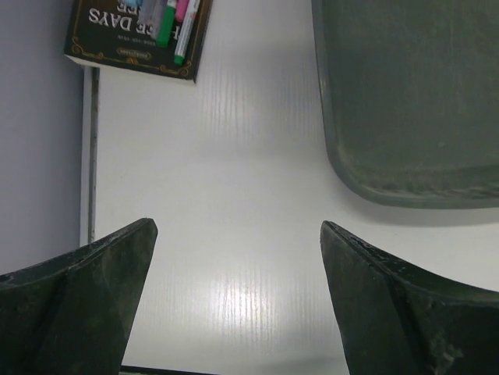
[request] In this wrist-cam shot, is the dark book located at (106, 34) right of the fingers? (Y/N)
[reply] N
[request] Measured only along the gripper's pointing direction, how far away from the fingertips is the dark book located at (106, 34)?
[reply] Roughly 0.262 meters
